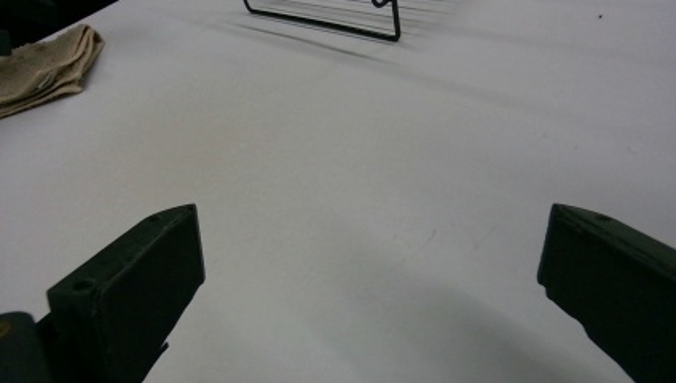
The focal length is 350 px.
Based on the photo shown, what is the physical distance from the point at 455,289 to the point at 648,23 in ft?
0.705

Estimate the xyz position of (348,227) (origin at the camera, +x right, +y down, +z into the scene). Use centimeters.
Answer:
(0.5, 1.7, 16.8)

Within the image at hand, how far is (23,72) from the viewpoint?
367 millimetres

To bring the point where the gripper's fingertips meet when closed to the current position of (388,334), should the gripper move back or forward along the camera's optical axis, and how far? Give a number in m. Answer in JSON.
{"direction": "forward", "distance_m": 0.019}

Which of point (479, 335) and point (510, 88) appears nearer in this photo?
point (479, 335)

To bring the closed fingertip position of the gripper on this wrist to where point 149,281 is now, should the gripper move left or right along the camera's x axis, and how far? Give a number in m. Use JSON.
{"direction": "left", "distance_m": 0.046}

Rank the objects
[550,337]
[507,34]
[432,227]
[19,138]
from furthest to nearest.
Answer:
[19,138]
[507,34]
[432,227]
[550,337]

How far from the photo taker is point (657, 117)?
0.166 metres

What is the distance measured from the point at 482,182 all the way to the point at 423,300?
6.6 cm

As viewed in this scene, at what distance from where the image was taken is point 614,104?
0.582 ft

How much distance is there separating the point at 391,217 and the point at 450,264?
3.5 centimetres

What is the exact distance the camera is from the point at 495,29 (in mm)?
247

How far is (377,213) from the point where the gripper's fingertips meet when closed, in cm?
5.8

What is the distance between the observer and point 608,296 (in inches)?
2.76

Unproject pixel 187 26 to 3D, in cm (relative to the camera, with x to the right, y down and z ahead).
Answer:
(-17.1, -18.8, 39.3)

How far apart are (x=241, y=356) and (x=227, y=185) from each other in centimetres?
10.1

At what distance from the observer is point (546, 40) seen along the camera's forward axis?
22.5cm

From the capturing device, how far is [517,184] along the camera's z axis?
0.527 feet

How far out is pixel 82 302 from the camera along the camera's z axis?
5.5cm

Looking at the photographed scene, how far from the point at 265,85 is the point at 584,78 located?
0.211 meters

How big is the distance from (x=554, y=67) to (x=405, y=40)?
0.105 meters

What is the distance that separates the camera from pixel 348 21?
307 millimetres

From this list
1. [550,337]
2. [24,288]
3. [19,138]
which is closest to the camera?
[550,337]

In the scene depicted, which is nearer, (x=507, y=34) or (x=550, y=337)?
(x=550, y=337)

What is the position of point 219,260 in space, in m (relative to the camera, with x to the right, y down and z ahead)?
(-0.059, 0.035, 0.173)

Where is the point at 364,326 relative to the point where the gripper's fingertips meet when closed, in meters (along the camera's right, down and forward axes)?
(0.002, 0.046, 0.023)

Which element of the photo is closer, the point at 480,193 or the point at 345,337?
the point at 345,337
